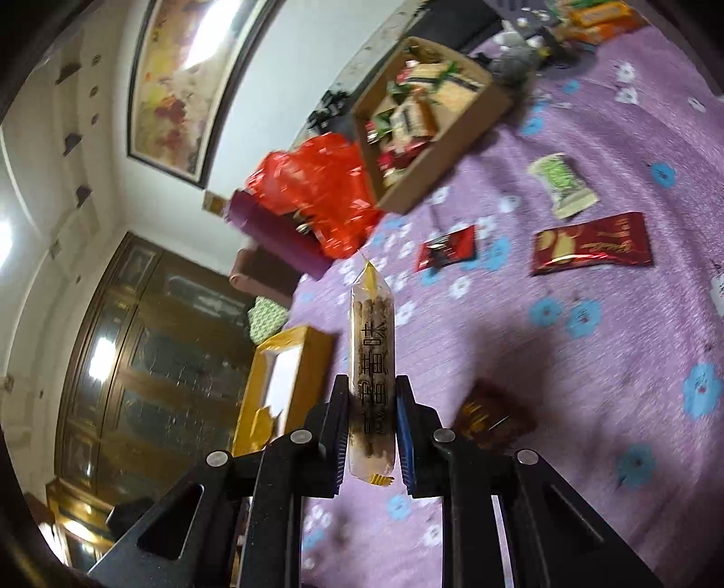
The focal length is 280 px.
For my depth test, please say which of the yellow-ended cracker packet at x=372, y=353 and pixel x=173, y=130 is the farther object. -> pixel x=173, y=130
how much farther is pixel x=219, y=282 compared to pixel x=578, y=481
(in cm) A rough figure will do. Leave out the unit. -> 302
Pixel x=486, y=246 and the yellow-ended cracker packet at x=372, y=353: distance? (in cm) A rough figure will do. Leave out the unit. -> 14
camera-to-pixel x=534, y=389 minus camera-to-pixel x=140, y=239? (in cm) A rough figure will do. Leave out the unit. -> -242
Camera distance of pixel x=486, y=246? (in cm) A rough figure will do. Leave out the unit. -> 20
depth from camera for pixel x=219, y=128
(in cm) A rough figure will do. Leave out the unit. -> 146
